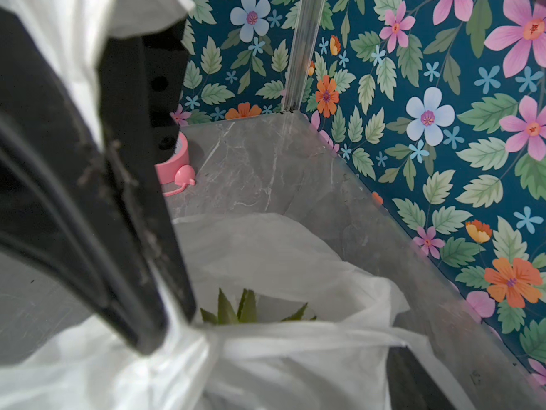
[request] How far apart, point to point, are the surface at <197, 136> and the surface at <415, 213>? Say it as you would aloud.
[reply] forty-six centimetres
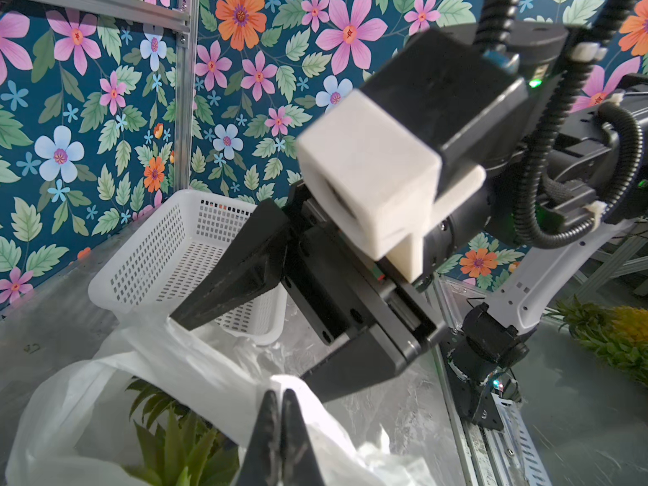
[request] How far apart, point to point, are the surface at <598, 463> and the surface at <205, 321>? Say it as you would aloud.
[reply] seventy-one centimetres
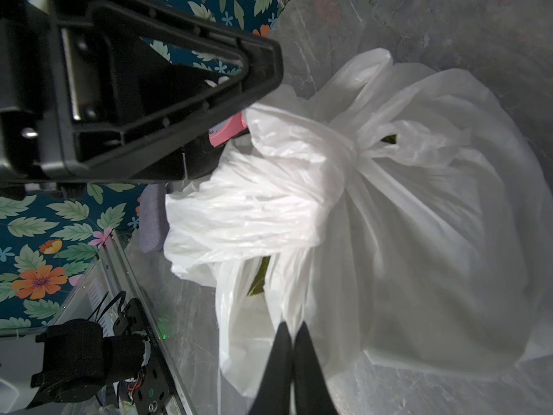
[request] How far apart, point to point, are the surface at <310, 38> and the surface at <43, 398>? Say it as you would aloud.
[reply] sixty-eight centimetres
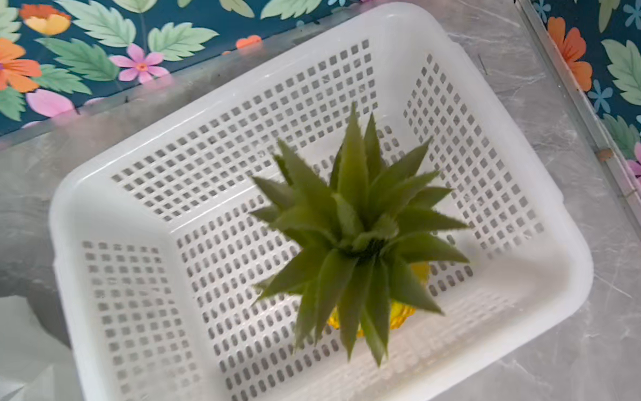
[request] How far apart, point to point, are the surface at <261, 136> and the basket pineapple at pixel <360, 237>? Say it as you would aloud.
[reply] twenty-one centimetres
